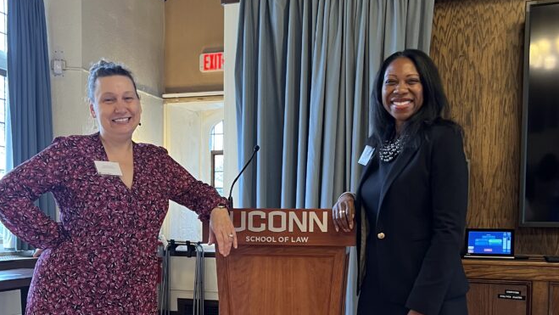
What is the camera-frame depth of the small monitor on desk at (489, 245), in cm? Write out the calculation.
Edges: (465, 243), (513, 244)
Actual size across the view ≈ 26.1 cm
Size in pixels = sqrt((513 - 465)^2 + (244 - 243)^2) = 48 px
Focal length ≈ 610 px
Depth = focal length * actual size / size in pixels = 610 * 26.1 / 48 = 331.7 cm
